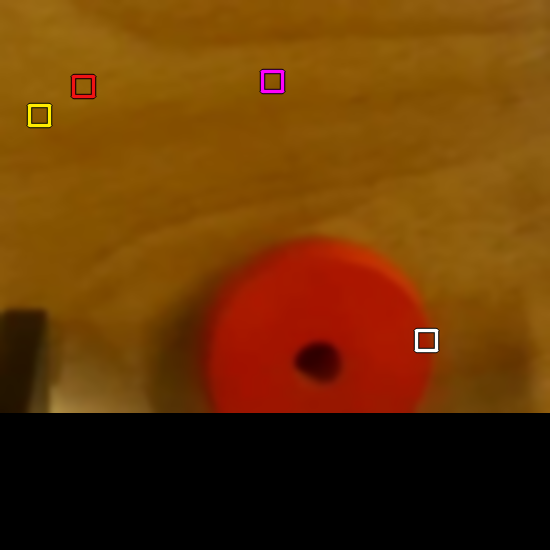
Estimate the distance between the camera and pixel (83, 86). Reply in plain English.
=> From where the picture was taken, pixel (83, 86) is about 152mm away.
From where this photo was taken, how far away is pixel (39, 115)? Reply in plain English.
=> The distance from the camera to pixel (39, 115) comes out to 152mm.
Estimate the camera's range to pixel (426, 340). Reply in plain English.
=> Pixel (426, 340) is at a depth of 162mm.
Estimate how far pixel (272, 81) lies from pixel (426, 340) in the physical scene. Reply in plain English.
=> A straight line from pixel (426, 340) to pixel (272, 81) would be 46mm long.
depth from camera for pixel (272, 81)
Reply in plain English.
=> Pixel (272, 81) has a depth from the camera of 157mm.
